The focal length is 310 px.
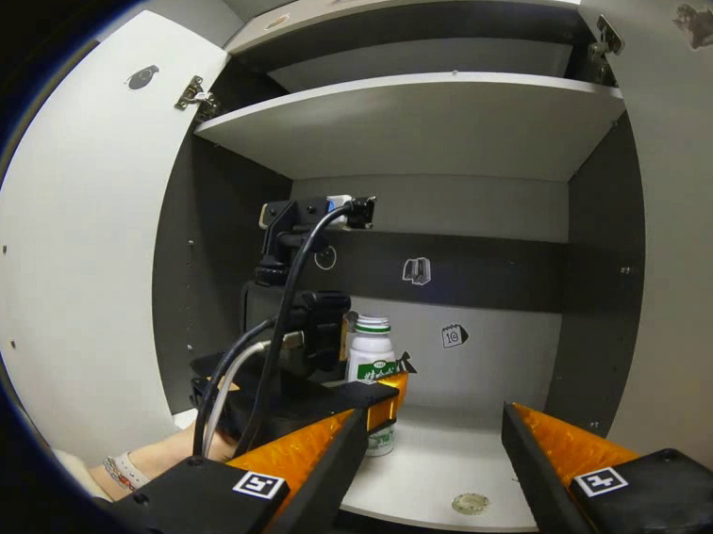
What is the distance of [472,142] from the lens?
1.034 ft

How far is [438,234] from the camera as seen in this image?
43.3cm

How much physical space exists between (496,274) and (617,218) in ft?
0.718

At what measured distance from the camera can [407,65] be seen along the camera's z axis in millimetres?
365

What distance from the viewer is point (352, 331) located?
491 millimetres

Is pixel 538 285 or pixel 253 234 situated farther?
pixel 253 234

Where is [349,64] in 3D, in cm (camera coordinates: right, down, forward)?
(-3.7, -36.1, 37.8)

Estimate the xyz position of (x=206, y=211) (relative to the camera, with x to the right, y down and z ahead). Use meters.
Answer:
(-0.222, -0.089, 0.392)

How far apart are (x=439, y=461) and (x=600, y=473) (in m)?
0.315

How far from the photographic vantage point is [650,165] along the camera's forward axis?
0.106m

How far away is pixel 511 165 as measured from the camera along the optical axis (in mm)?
353

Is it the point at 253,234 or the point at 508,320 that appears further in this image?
the point at 253,234

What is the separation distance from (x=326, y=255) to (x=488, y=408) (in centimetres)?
38.7

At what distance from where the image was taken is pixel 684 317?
73 mm

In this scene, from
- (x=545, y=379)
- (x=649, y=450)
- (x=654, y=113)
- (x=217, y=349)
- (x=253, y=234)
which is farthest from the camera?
(x=253, y=234)

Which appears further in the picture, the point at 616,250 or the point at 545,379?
the point at 545,379

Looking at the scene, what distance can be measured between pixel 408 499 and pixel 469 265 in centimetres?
35.8

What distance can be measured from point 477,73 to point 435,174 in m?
0.251

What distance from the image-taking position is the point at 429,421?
401 mm

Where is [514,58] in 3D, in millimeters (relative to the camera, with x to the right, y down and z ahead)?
(194, -342, 284)

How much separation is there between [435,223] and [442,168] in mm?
97

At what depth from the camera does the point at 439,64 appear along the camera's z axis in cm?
34.8

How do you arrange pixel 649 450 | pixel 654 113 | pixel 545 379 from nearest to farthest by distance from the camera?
pixel 649 450 → pixel 654 113 → pixel 545 379
